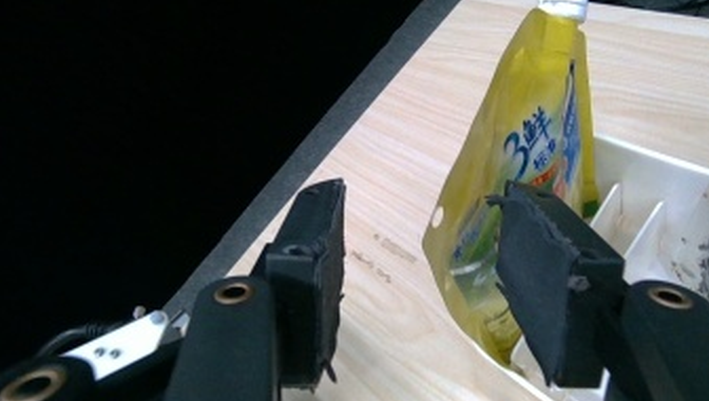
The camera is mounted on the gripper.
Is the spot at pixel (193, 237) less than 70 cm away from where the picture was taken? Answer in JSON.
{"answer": false}
